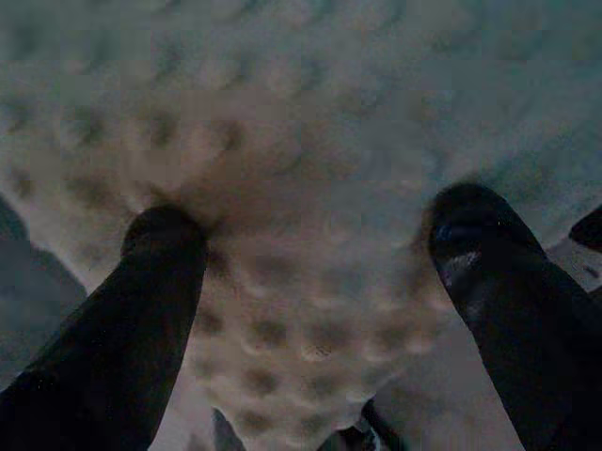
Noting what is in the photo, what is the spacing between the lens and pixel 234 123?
0.084m

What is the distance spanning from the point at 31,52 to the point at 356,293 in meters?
0.094

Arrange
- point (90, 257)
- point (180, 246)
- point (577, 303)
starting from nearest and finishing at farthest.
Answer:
point (577, 303) < point (180, 246) < point (90, 257)

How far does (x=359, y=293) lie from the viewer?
0.101 meters

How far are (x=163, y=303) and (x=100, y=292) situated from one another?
0.42 inches

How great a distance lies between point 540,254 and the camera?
3.10 inches

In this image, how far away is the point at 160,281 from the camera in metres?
0.071

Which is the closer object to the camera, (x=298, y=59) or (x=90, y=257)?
(x=298, y=59)

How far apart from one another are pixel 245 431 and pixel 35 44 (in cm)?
11.6

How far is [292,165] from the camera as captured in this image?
0.087 m

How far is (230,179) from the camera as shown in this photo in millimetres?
89

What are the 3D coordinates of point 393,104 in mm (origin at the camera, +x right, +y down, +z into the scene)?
(19, -26, 83)

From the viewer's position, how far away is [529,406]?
0.064 m

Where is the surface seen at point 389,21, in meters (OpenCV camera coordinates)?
(0.017, -0.041, 0.076)

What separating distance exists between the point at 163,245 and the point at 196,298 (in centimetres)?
1.4

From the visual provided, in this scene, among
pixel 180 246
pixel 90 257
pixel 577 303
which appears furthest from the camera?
pixel 90 257

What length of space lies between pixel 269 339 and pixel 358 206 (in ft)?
0.149

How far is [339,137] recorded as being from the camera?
0.084 metres

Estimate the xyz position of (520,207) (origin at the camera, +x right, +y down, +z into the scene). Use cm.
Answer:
(5.5, -0.5, 9.8)

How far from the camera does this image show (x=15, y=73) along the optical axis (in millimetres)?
83

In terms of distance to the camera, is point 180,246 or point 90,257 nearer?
point 180,246

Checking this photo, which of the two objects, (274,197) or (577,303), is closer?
(577,303)
